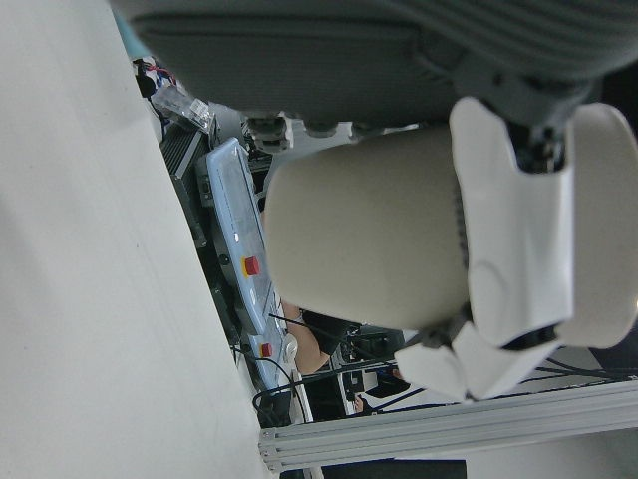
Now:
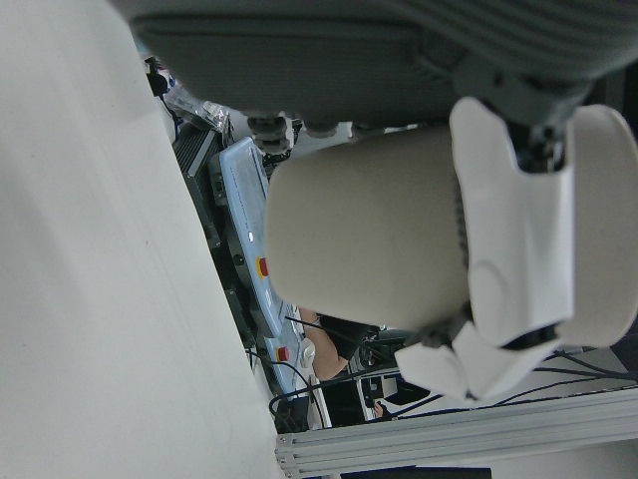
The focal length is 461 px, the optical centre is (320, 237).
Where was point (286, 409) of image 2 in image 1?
[269, 404]
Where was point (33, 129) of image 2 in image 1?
[31, 140]
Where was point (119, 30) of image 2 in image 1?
[111, 38]
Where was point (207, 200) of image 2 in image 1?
[194, 201]
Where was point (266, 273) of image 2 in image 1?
[253, 273]
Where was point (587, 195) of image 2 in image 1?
moved
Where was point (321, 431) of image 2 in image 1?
[304, 425]
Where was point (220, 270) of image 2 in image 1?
[207, 270]
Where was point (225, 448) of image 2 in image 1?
[211, 443]
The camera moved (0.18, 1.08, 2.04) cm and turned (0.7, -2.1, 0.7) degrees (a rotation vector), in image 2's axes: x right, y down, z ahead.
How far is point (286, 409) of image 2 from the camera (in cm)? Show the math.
Match in image 1: (269, 404)
Lens distortion: small
With the camera's turn undone = (269, 404) rotated by (-0.7, 2.1, -0.7) degrees = (288, 410)
Disparity in x = 288 - 286 = 2 px, too small to triangulate
Depth by eye: about 95.0 cm
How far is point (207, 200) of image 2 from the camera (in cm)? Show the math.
Match in image 1: (194, 201)
Lens distortion: small
With the camera's turn undone = (194, 201) rotated by (-0.7, 2.1, -0.7) degrees = (212, 208)
Disparity in y = 208 - 200 = 8 px, too small to triangulate
Depth by eye: about 62.3 cm
